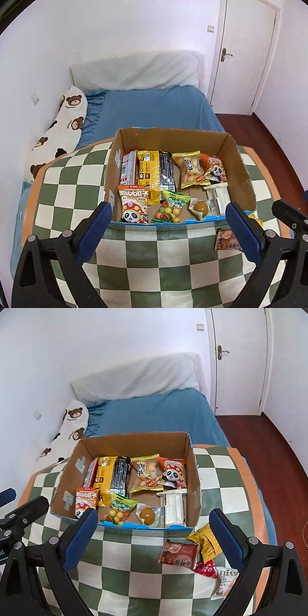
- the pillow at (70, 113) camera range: 1.11 m.
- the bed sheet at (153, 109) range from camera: 1.25 m.
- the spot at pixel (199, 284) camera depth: 0.24 m.
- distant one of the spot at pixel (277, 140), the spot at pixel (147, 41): The spot at pixel (277, 140).
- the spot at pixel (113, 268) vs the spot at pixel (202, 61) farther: The spot at pixel (202, 61).
